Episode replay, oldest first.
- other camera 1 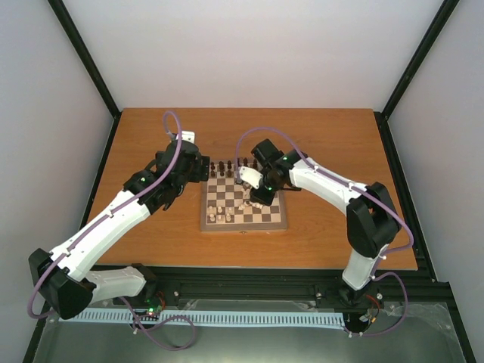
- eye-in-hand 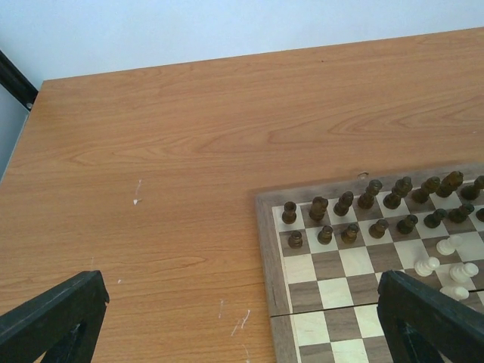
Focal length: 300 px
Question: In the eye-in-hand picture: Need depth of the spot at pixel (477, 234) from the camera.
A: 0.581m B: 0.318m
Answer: B

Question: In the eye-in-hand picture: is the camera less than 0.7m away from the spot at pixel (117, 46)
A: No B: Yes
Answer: B

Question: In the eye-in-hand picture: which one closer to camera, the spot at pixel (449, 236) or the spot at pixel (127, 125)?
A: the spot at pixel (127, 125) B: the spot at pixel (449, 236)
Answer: B

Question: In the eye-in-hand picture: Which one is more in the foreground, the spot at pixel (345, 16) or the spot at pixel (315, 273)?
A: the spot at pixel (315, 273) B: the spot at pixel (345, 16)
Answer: A

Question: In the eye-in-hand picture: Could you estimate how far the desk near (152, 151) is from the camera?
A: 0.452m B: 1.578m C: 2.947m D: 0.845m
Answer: A

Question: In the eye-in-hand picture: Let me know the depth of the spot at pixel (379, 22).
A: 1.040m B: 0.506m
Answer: B

